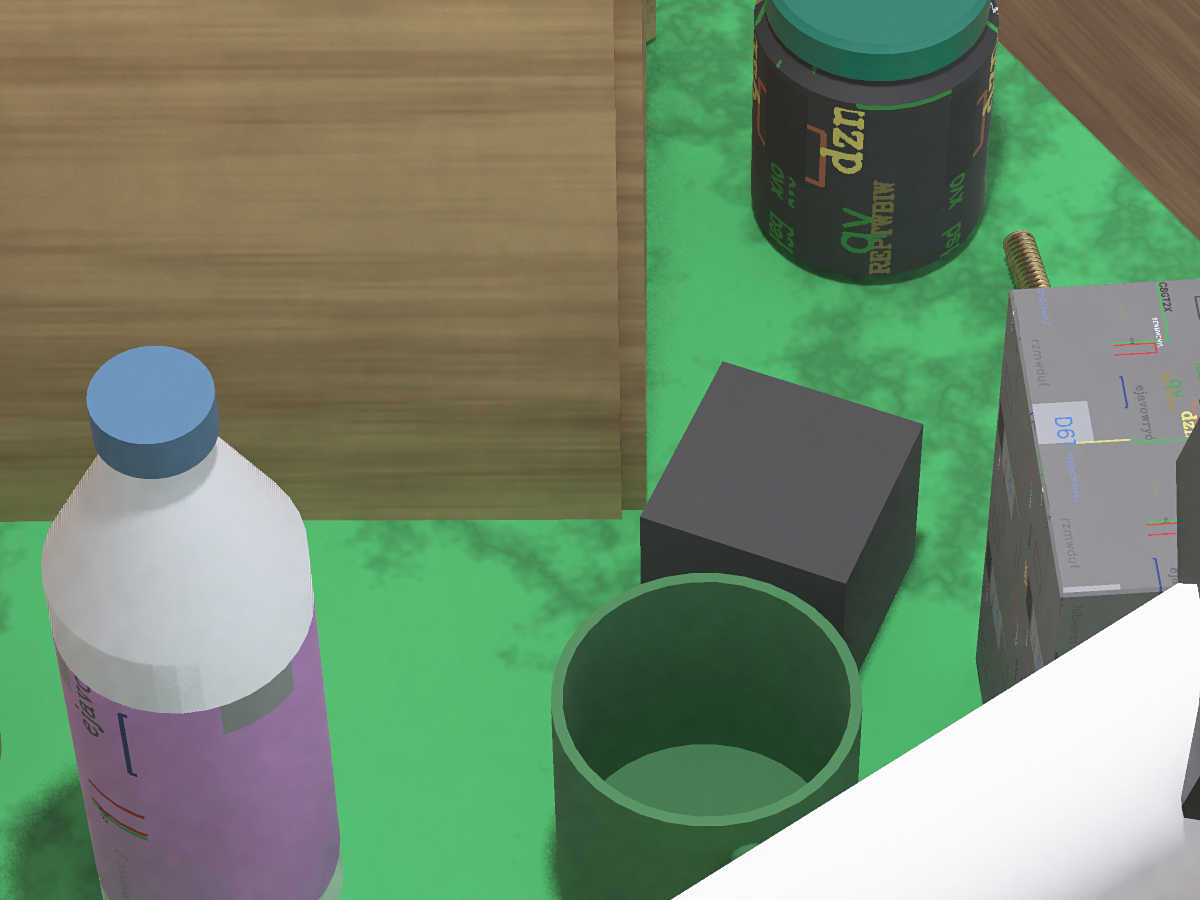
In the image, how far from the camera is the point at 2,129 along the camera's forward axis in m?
1.113

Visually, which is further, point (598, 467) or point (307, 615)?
point (598, 467)

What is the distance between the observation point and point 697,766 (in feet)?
3.869

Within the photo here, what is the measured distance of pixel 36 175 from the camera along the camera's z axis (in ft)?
3.697

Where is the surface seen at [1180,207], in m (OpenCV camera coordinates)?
(0.341, -0.142, 2.525)

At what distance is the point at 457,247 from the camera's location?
114.8 cm

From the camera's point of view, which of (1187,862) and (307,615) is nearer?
(1187,862)

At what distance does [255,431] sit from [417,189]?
4.42 inches

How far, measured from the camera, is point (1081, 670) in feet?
2.040

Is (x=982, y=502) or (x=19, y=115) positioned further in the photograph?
(x=982, y=502)

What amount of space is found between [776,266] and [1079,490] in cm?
27.4

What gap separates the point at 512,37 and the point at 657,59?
272 mm

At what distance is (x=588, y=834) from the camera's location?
1107mm

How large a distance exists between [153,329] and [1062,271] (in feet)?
0.948

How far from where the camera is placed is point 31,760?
3.900ft

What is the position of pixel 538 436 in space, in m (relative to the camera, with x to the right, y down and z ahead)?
(-0.017, -0.004, 1.210)

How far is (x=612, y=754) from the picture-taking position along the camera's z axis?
117.1 cm
